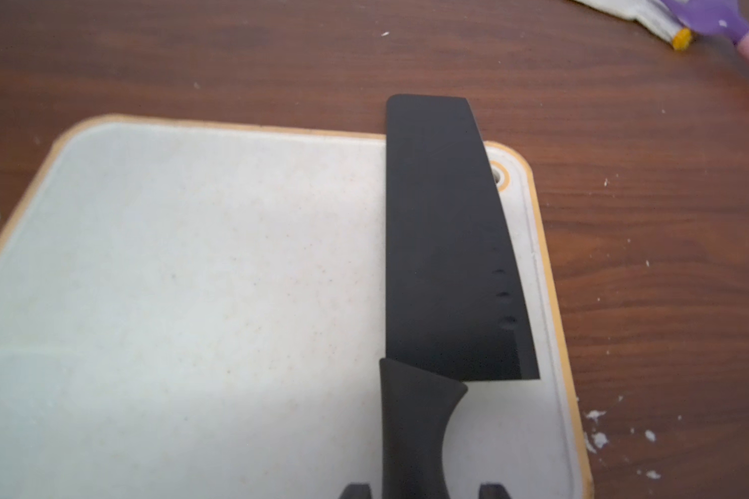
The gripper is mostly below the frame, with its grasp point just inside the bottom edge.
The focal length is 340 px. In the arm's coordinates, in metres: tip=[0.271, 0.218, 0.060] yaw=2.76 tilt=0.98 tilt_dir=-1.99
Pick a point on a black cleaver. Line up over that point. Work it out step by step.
Black cleaver: pixel (457, 320)
Going straight down, the gripper lands at: (404, 494)
Gap right in the image ≈ 0.024 m
Gap up in the image ≈ 0.067 m
Image right, in the arm's axes = (cos(yaw), sin(yaw)) = (cos(2.76), sin(2.76)) = (-0.928, 0.372)
Image up, in the arm's axes = (-sin(yaw), cos(yaw)) = (-0.372, -0.928)
Move = gap right · image right + gap up · image up = 0.024 · (-0.928, 0.372) + 0.067 · (-0.372, -0.928) = (-0.047, -0.053) m
Goal = tip + move = (0.271, 0.218) + (-0.047, -0.053) = (0.224, 0.165) m
Distance to move = √((-0.047)² + (-0.053)²) = 0.071 m
Lined up already (within 0.02 m)? 0.071 ≥ 0.02, so no
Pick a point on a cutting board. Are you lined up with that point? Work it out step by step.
Cutting board: pixel (149, 416)
Going straight down, the gripper lands at: (404, 494)
Gap right in the image ≈ -0.103 m
Gap up in the image ≈ 0.025 m
Image right, in the arm's axes = (cos(yaw), sin(yaw)) = (cos(2.76), sin(2.76)) = (-0.928, 0.372)
Image up, in the arm's axes = (-sin(yaw), cos(yaw)) = (-0.372, -0.928)
Move = gap right · image right + gap up · image up = -0.103 · (-0.928, 0.372) + 0.025 · (-0.372, -0.928) = (0.086, -0.062) m
Goal = tip + move = (0.271, 0.218) + (0.086, -0.062) = (0.357, 0.156) m
Distance to move = √(0.086² + (-0.062)²) = 0.106 m
Lined up (within 0.02 m)? 0.106 ≥ 0.02, so no
